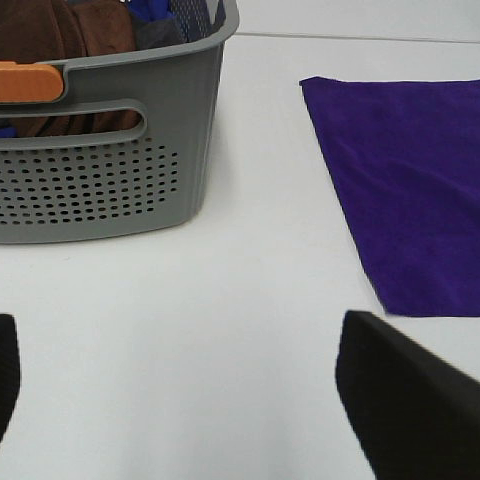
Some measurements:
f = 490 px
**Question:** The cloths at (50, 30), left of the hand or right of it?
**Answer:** left

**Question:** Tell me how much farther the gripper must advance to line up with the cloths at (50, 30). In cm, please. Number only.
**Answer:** 40.7

